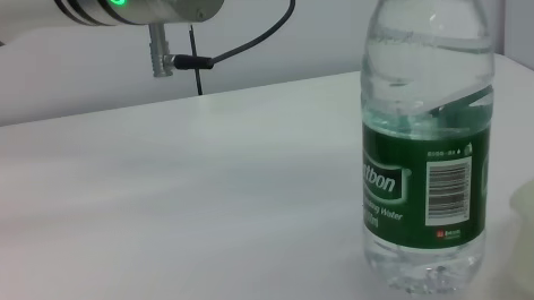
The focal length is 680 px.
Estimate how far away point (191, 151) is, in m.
0.611
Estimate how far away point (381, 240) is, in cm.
35.4
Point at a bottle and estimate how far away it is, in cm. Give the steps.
Position in the image: (429, 51)
Opposite edges: (363, 129), (489, 129)
Apparent span = 489 − 363 = 126 px
Actual span ≈ 6.1 cm
Depth = focal length × actual span ÷ apparent span = 680 × 6.1 ÷ 126 = 32.9 cm
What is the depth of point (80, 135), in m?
0.659
